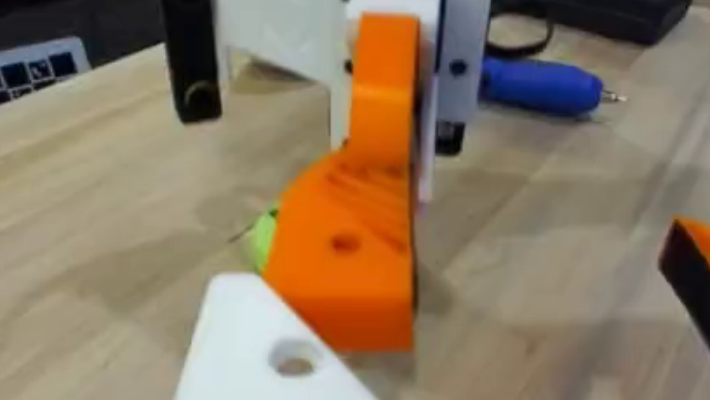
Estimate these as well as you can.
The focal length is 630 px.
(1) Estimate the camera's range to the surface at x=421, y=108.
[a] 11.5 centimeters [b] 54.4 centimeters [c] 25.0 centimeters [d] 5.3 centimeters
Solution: c
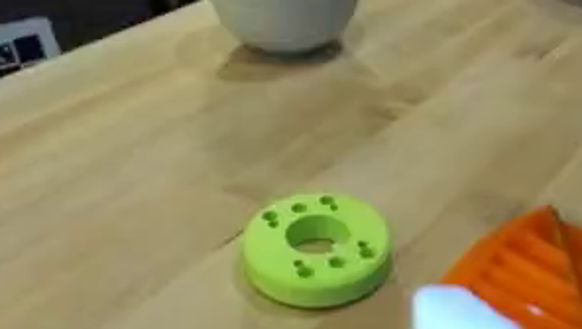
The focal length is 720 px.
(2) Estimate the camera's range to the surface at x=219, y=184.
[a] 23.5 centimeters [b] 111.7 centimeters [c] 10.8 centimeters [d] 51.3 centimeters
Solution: d
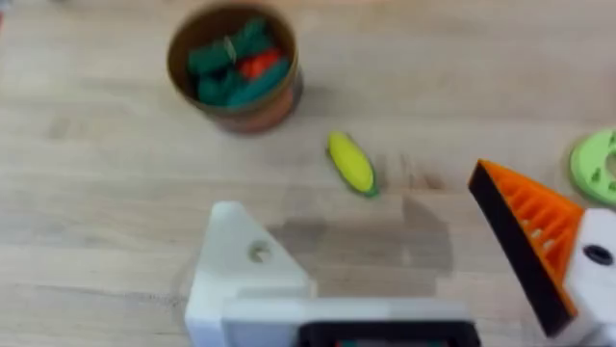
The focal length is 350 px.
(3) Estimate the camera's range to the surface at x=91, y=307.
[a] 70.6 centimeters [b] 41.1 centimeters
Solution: b
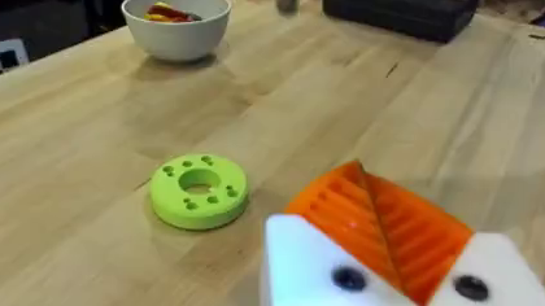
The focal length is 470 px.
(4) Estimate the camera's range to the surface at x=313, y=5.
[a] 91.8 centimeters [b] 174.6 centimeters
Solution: a
